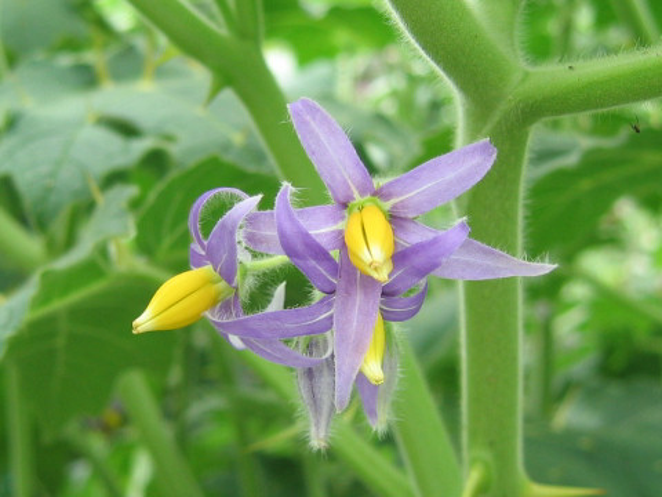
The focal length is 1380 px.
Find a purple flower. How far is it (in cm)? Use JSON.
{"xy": [375, 235], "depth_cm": 13.0}
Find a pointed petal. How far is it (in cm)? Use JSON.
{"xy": [468, 256], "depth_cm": 12.9}
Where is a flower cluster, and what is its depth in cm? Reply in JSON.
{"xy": [337, 265], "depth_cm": 13.1}
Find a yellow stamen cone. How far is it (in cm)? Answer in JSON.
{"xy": [182, 300], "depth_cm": 13.8}
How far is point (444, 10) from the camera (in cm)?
13.7
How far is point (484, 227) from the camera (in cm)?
14.8
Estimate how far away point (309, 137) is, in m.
0.130
